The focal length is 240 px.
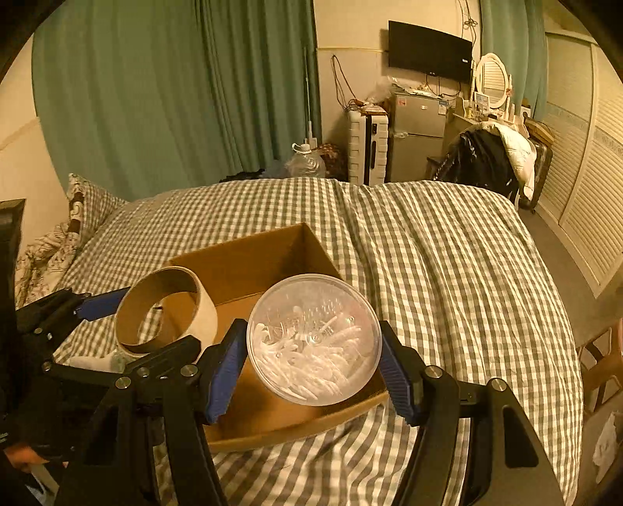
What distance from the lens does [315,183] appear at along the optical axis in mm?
543

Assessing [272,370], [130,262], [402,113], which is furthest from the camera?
[402,113]

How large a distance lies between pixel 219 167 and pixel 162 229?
172.5 cm

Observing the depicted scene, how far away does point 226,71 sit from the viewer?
4.841ft

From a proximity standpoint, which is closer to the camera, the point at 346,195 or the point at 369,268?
the point at 369,268

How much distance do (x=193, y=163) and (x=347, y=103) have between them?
1.31 m

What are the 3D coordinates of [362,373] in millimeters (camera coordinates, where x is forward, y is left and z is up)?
(88, -21, -45)

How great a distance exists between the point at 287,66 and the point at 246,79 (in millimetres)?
359

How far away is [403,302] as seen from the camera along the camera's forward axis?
314mm

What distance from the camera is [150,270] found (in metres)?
0.40

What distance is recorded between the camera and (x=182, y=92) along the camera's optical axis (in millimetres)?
1204

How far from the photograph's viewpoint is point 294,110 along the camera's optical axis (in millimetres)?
1776

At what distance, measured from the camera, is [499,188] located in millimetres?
811

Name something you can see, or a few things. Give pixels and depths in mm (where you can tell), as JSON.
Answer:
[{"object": "small fridge", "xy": [414, 136], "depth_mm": 1436}, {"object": "wall television", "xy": [427, 50]}]

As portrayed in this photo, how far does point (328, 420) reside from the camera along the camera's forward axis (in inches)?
5.45

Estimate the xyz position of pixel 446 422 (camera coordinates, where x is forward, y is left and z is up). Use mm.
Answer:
(46, -37, -44)

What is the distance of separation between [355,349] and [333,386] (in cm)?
1.8

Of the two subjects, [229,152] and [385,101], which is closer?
[385,101]
